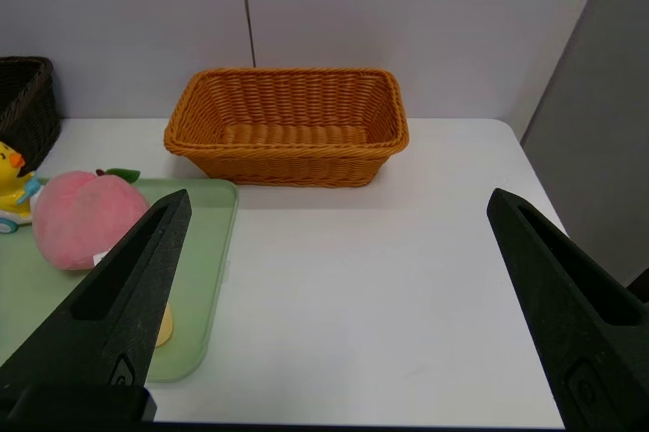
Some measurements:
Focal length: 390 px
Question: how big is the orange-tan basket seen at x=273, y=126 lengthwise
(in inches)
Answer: 11.5

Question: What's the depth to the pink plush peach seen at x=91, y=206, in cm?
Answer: 39.4

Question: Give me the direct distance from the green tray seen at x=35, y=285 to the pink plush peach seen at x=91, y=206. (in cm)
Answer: 12.6

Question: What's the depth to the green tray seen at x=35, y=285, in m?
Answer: 0.430

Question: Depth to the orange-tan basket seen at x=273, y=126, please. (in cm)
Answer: 60.7

